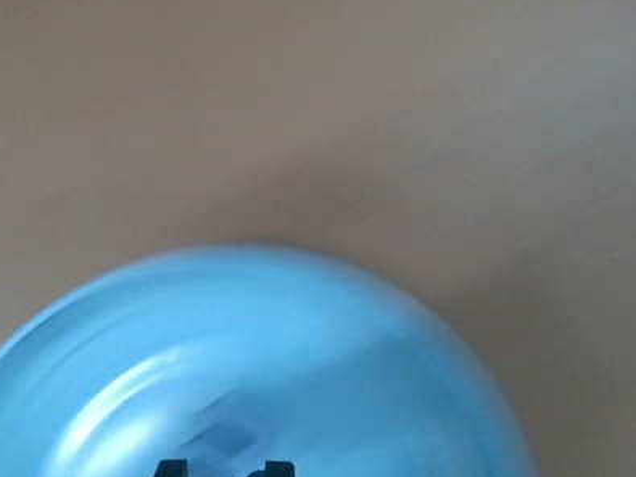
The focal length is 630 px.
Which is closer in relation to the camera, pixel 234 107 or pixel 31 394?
pixel 31 394

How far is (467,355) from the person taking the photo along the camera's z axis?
23.0 cm

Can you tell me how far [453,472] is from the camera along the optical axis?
0.213 m

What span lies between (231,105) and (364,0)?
2.48 inches

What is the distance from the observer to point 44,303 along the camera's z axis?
0.216m

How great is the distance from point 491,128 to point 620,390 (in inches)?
4.23

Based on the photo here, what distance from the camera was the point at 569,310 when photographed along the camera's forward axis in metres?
0.236

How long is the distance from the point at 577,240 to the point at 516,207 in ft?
0.085

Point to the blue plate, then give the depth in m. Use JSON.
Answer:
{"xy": [49, 439], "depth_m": 0.200}

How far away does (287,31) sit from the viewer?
0.768 ft

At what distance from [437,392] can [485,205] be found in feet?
0.234

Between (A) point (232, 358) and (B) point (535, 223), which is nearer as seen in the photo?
(A) point (232, 358)

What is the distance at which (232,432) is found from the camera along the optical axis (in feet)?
0.686

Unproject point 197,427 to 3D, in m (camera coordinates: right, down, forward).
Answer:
(-0.042, 0.065, 0.209)

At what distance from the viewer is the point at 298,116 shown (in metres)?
0.231

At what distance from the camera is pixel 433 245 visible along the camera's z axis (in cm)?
23.2

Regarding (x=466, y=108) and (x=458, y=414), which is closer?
(x=458, y=414)

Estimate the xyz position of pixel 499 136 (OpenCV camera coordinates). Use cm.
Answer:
(6.6, -3.7, 23.9)
